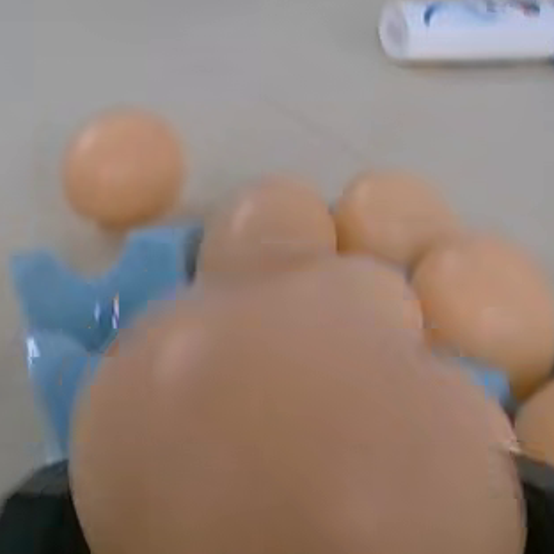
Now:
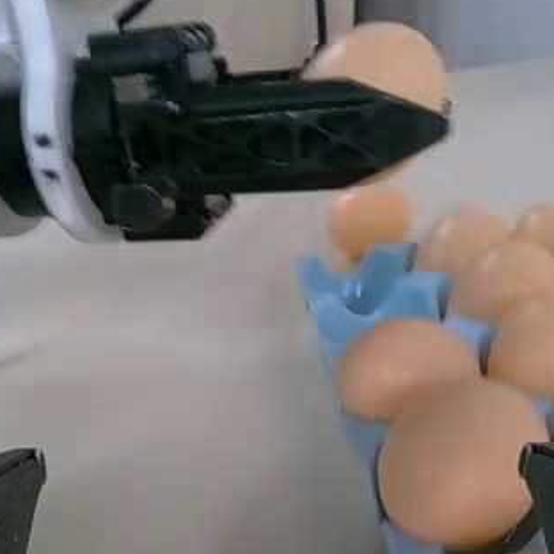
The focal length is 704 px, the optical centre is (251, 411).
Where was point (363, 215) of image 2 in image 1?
[113, 168]
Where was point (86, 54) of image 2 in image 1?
out of view
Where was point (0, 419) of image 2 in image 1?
out of view
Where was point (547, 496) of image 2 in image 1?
on the gripper
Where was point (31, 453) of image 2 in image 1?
on the gripper
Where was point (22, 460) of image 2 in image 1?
on the gripper
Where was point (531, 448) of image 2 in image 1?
on the gripper
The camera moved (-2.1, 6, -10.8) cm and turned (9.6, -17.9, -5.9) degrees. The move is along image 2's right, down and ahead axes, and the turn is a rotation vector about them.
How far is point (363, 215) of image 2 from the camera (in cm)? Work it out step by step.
In image 1: (113, 168)
Lens distortion: small
Without the rotation = (113, 168) rotated by (-9.6, 17.9, 5.9) degrees = (355, 295)
Disparity in y = 295 − 215 = 80 px
Pixels from centre = 295 − 411 = -116 px
Depth = (focal length × move down − pixels from centre × move ahead) / disparity = (704 × 6 − (-116) × (-10.8)) / 80 = (4224 − 1252.8) / 80 = 2971.2 / 80 = 37.1 cm
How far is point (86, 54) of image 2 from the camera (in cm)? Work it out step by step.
In image 1: out of view, so can't triangulate
Depth ≈ 20.5 cm
